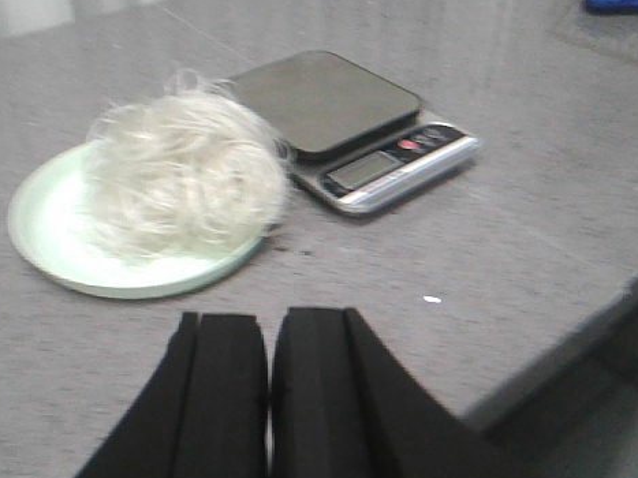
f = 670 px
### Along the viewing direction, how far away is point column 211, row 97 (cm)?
Approx. 46.5 centimeters.

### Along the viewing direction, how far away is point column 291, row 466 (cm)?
Approx. 8.1 centimeters.

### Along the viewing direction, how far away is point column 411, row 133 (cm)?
Approx. 54.1 centimeters.

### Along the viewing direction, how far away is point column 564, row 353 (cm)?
Approx. 41.4 centimeters.

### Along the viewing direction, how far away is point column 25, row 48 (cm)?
Approx. 71.1 centimeters.

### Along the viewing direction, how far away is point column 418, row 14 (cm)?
Approx. 80.1 centimeters.

